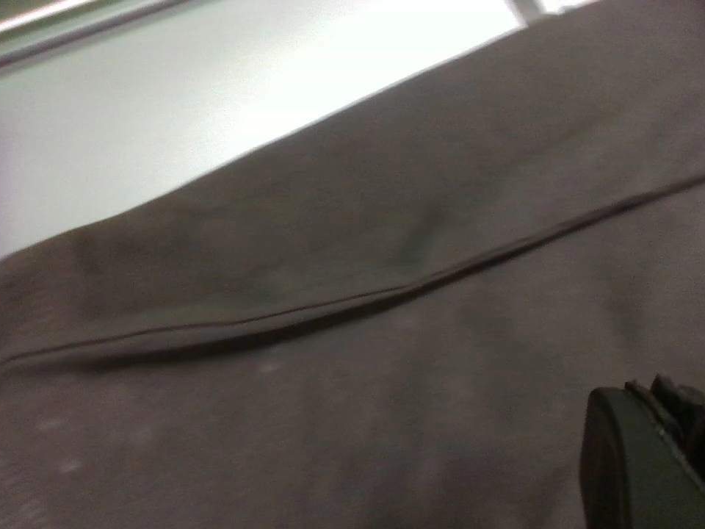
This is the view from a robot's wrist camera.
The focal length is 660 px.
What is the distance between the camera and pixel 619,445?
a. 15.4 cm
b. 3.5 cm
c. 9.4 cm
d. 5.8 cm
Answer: c.
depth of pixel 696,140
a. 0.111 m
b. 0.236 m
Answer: b.
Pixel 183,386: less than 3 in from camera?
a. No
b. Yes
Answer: a.
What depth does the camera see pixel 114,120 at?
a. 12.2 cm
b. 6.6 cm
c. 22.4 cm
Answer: c.
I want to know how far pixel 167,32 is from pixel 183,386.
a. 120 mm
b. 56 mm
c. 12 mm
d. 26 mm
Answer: a.
